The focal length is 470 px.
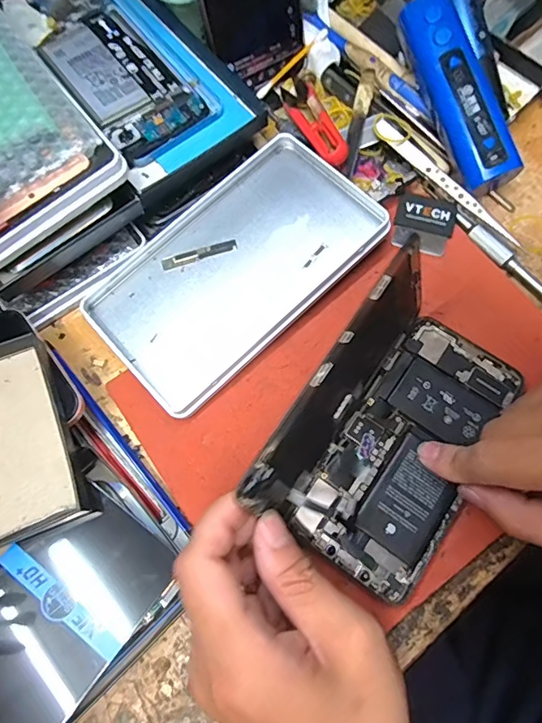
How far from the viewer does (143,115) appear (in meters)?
0.30

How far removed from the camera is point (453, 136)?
0.31 m

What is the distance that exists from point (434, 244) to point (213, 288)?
15.3 cm

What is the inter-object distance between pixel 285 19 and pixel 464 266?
217 millimetres

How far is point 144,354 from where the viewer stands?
11.44 inches

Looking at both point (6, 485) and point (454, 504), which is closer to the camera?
point (6, 485)

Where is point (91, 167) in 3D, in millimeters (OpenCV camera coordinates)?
(-98, -106, 257)

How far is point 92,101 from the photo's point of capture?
0.970 feet

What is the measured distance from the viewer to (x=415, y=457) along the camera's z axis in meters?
0.27

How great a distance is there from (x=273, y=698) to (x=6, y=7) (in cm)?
41.7

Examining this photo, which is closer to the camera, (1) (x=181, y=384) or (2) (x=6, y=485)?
(2) (x=6, y=485)

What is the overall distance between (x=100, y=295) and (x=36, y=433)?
103mm

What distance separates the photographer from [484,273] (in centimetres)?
31.7

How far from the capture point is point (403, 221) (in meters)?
0.33

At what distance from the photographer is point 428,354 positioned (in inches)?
11.45

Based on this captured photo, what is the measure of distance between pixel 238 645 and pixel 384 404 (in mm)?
155

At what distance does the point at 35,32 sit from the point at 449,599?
42.7 centimetres

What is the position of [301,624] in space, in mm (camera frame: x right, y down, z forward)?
(13, 110, 196)

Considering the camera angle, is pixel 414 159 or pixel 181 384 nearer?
pixel 181 384

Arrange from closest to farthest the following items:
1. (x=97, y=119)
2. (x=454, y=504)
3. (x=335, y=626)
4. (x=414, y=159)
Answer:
(x=335, y=626)
(x=454, y=504)
(x=97, y=119)
(x=414, y=159)

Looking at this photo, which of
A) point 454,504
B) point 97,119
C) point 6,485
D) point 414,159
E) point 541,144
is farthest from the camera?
point 541,144

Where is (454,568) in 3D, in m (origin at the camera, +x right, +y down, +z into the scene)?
(0.100, 0.113, 0.256)

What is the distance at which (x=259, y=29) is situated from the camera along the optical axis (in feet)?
1.08
